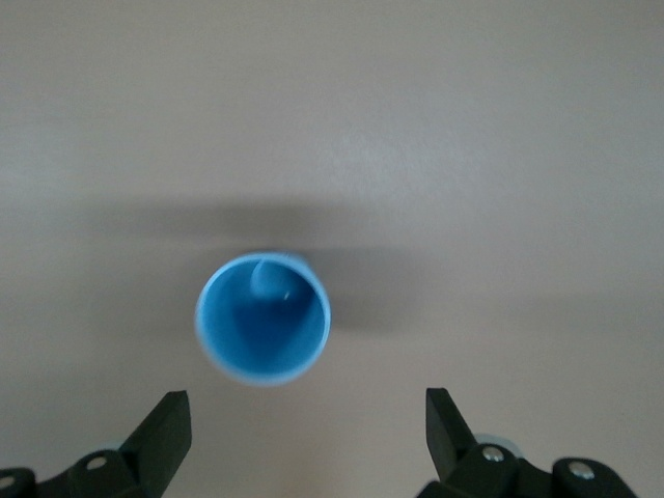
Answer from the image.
Prompt: What distance is the cup at (261, 316) from the camera at?
A. 33.6cm
B. 14.5cm
C. 22.1cm
D. 51.2cm
Response: A

Prompt: Compute the depth of the spot at (644, 110) in camera coordinates.
A. 59.9cm
B. 33.1cm
Response: B

Prompt: Depth of the spot at (136, 330) from the viewer?
A. 3.8cm
B. 35.5cm
C. 16.8cm
D. 7.9cm
Response: B

Prompt: Work out how far the spot at (81, 340) is from the camera's viewpoint.
A. 182.6cm
B. 105.8cm
C. 35.5cm
D. 61.3cm
Response: C

Prompt: What is the distance between the camera and the spot at (483, 424)?
A. 64.3cm
B. 37.2cm
Response: B

Prompt: Report the depth value at the spot at (396, 287).
A. 9.2cm
B. 18.0cm
C. 35.1cm
Response: C

